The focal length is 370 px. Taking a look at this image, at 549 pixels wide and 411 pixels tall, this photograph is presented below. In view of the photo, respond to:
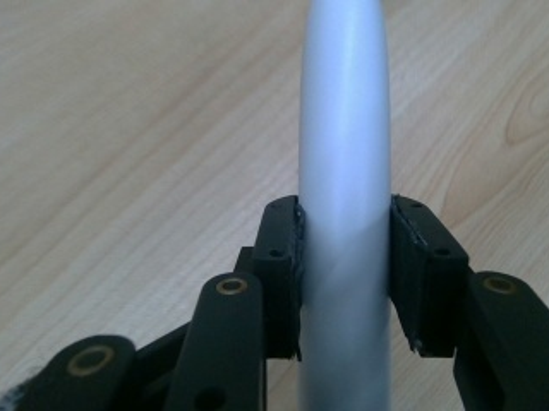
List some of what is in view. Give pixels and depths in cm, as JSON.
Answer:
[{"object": "toothbrush handle", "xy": [343, 154], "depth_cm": 9.2}]

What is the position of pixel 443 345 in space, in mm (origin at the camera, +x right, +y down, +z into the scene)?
(36, 30, 77)

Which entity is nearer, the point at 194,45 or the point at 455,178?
the point at 455,178

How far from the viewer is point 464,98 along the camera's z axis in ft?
0.574

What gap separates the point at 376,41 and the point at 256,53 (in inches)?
4.02

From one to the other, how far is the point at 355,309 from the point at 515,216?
117mm

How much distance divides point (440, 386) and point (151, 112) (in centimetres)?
17.9

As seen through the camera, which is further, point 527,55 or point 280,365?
point 527,55

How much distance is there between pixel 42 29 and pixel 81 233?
0.355 feet

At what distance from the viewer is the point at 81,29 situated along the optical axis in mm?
195

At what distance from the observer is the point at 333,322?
90 mm

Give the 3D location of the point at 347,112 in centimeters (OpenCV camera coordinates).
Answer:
(1.8, -2.4, 9.3)

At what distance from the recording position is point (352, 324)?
0.090 m

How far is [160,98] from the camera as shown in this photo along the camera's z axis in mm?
185

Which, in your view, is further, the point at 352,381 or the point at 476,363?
the point at 352,381

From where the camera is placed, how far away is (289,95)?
0.181 metres

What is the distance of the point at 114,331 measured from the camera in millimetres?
164

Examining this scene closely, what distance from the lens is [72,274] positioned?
0.557ft
